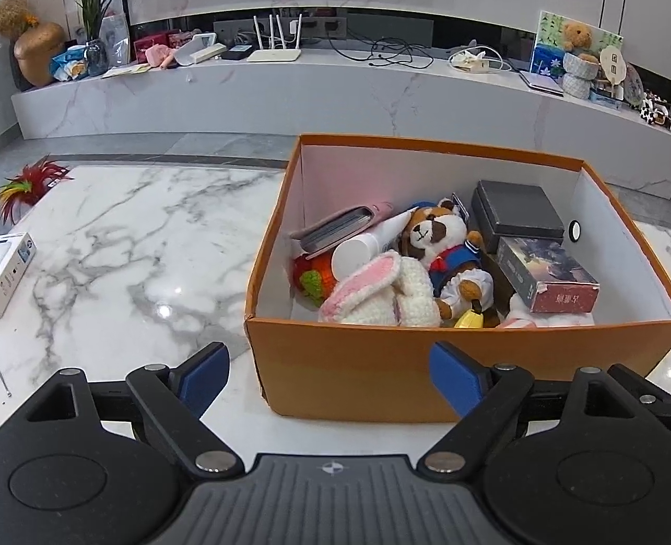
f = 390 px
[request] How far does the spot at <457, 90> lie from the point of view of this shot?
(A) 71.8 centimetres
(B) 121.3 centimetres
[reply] (B) 121.3 centimetres
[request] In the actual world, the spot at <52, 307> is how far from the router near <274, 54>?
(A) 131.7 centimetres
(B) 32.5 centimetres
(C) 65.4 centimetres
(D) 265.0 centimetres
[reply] (A) 131.7 centimetres
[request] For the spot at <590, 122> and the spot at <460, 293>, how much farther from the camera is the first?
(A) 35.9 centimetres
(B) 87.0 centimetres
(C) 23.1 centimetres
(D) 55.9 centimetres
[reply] (B) 87.0 centimetres
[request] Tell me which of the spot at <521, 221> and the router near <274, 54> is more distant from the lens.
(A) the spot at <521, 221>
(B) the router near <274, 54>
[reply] (B) the router near <274, 54>
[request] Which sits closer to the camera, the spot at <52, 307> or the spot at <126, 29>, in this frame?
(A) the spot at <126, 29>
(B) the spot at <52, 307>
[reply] (B) the spot at <52, 307>
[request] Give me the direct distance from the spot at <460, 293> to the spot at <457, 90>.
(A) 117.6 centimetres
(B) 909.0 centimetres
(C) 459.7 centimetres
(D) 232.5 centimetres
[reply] (A) 117.6 centimetres
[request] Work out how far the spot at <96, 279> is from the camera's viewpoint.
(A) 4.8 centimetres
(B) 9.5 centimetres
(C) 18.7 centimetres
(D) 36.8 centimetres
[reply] (D) 36.8 centimetres
